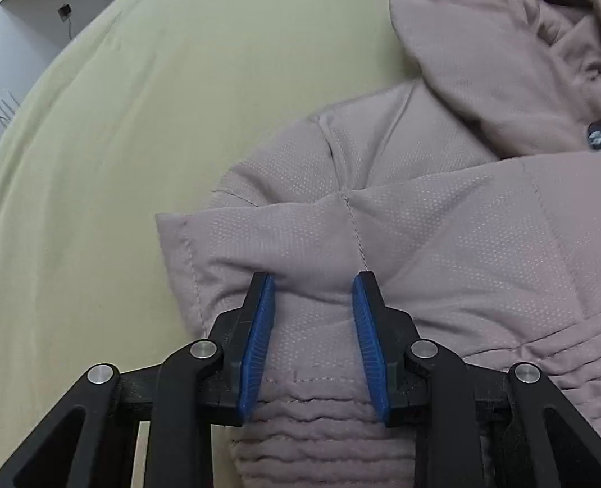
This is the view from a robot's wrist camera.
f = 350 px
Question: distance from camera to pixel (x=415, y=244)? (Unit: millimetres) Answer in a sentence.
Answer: The distance from the camera to pixel (x=415, y=244) is 116 mm.

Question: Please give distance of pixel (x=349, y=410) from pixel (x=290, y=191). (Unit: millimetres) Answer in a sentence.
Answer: The straight-line distance between pixel (x=349, y=410) and pixel (x=290, y=191) is 86 mm.

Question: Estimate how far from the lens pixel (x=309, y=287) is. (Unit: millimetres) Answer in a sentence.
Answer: By my estimate, pixel (x=309, y=287) is 114 mm from the camera.

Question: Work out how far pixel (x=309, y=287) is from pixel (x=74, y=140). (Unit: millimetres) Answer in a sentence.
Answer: The segment joining pixel (x=309, y=287) and pixel (x=74, y=140) has a length of 233 mm.

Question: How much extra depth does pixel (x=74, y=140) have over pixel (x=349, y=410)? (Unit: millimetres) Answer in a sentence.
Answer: The distance from the camera to pixel (x=74, y=140) exceeds that to pixel (x=349, y=410) by 133 mm.

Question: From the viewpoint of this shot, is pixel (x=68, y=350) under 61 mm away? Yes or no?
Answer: No

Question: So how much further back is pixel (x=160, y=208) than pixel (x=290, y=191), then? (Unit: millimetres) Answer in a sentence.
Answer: The range offset of pixel (x=160, y=208) beyond pixel (x=290, y=191) is 35 mm.

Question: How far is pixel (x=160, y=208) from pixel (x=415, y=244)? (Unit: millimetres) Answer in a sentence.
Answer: Pixel (x=415, y=244) lies at a distance from pixel (x=160, y=208) of about 129 mm.

